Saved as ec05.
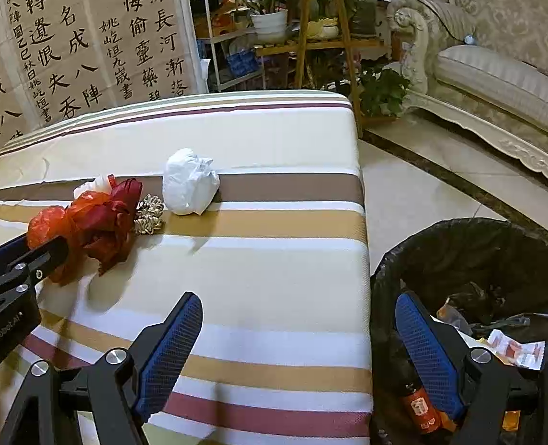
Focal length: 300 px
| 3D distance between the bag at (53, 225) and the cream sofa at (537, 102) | 150.2 centimeters |
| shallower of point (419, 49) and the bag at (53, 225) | the bag at (53, 225) |
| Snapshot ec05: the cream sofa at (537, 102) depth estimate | 80.1 centimeters |
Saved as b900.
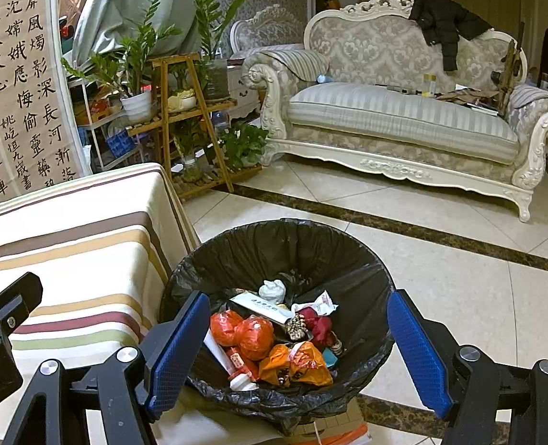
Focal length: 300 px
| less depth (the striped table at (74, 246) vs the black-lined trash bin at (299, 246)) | the striped table |
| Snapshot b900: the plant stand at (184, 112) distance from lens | 127.5 centimeters |
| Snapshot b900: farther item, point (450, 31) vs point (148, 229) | point (450, 31) |
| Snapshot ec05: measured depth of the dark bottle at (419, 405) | 19.3 centimeters |
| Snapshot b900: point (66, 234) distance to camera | 32.4 centimeters |
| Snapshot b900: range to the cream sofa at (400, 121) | 128.6 centimeters |
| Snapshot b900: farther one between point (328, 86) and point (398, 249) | point (328, 86) |
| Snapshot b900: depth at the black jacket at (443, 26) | 136.3 centimeters |
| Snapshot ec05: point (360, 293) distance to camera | 14.6 centimeters |
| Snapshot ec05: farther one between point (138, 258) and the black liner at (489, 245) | the black liner at (489, 245) |
